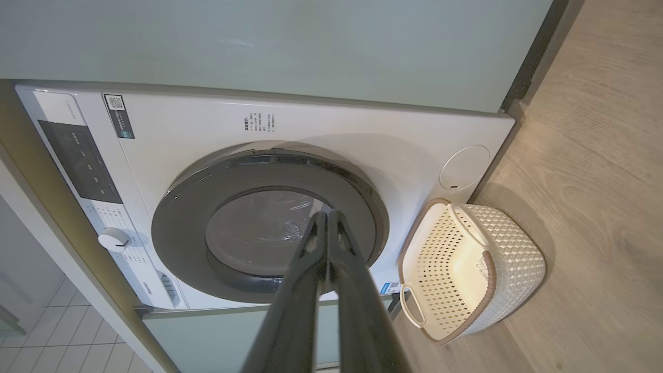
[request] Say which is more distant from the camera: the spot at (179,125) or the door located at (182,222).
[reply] door located at (182,222)
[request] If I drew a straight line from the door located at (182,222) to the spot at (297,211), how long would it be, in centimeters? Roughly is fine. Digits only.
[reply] 21
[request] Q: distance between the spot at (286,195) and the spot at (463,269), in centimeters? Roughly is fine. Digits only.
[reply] 48
